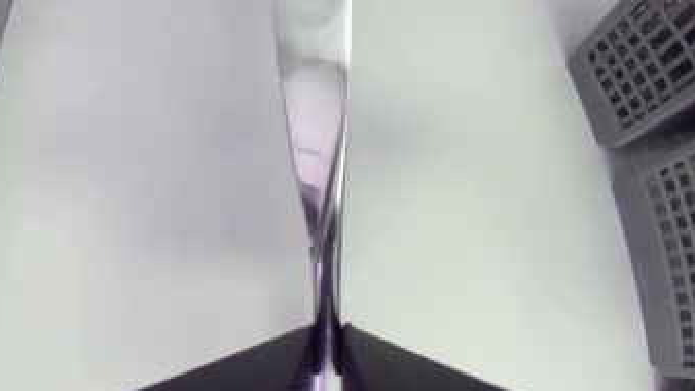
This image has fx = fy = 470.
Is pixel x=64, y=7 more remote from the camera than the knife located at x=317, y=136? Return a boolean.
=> True
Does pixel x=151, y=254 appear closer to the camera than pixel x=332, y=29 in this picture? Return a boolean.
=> False
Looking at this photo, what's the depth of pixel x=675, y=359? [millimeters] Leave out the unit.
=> 147
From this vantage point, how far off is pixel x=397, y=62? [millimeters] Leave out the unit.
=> 184
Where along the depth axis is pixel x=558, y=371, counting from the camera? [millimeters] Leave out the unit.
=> 158
